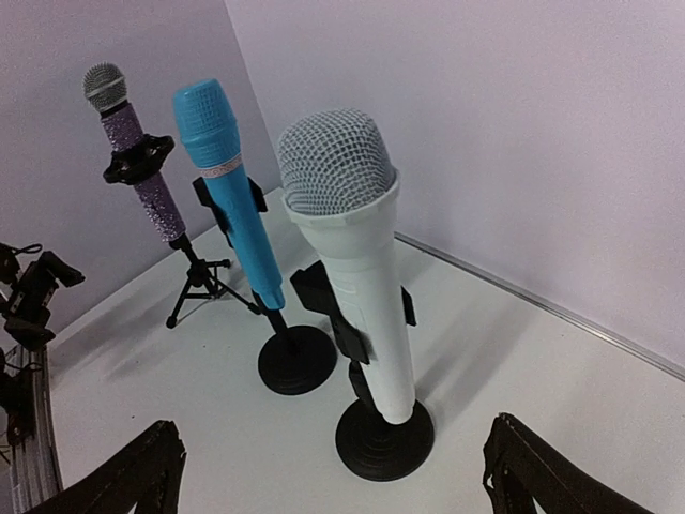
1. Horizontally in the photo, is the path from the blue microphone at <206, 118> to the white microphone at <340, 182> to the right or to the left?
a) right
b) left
a
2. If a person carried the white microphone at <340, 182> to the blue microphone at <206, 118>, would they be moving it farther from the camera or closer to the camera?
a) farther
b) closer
a
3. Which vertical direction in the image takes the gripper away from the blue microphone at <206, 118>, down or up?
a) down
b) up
a
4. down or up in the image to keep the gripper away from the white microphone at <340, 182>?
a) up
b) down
b
